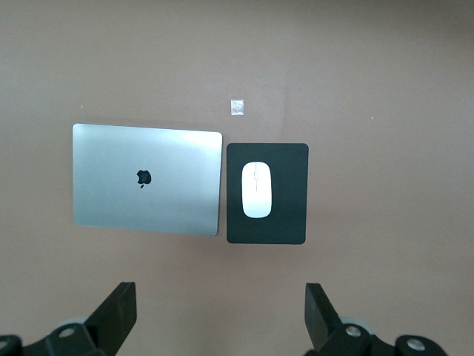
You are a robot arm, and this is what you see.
### Need depth of the small pale scrap from the camera. Use m.
0.564 m

### Give me the longest visible dimension of the mouse. Use m.
0.113 m

### What is the true length of the laptop, not its size in pixels? Use m.
0.304 m

